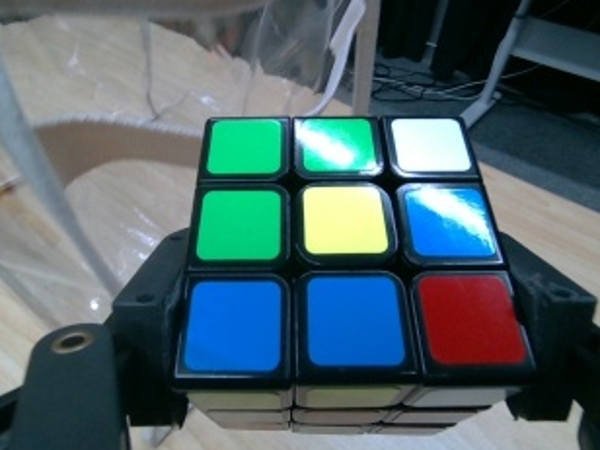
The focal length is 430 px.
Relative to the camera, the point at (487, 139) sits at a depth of 1.66 m.
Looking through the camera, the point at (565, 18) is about 1.60 m away.
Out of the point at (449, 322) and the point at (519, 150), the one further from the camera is the point at (519, 150).
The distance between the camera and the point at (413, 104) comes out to 1.80 m.
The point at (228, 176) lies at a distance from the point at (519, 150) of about 1.77 m.
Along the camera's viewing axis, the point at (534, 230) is 0.36 m out.
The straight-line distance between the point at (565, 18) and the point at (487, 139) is 0.53 m.
